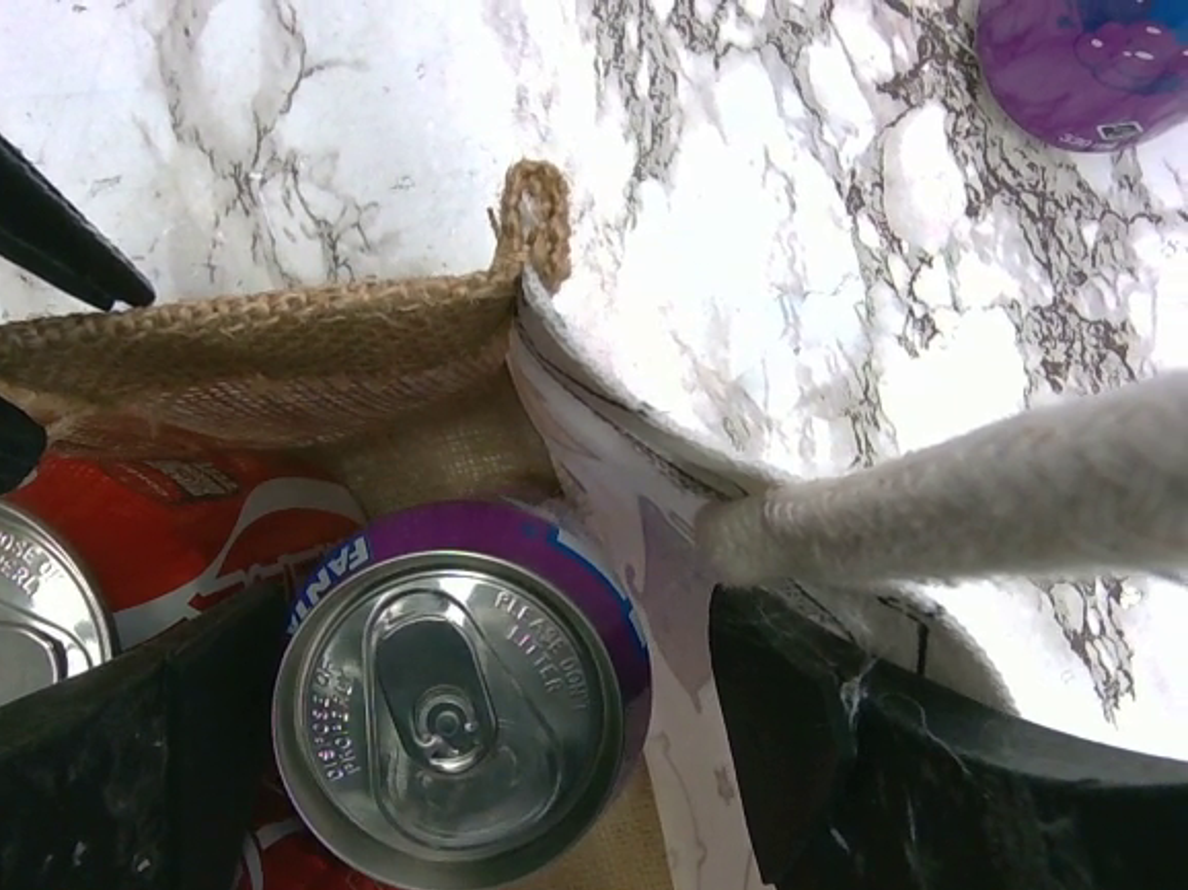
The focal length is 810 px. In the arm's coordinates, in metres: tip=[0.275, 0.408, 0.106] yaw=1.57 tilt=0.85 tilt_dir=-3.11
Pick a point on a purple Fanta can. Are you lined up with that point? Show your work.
Purple Fanta can: at (457, 712)
Spot straight below the gripper: (497, 596)
Offset right in the image ~ -0.005 m
Offset up in the image ~ -0.014 m
Image right, in the arm's axes = (cos(yaw), sin(yaw)) = (cos(1.57), sin(1.57)) = (0.001, 1.000)
Image up, in the arm's axes = (-sin(yaw), cos(yaw)) = (-1.000, 0.001)
Move = offset right * image right + offset up * image up = -0.005 * (0.001, 1.000) + (-0.014) * (-1.000, 0.001) = (0.014, -0.005) m
Target = tip + move = (0.275, 0.408) + (0.014, -0.005) = (0.289, 0.403) m
Distance to move = sqrt(0.014**2 + (-0.005)**2) = 0.015 m
Lined up (within 0.02 m)? 0.015 < 0.02, so yes
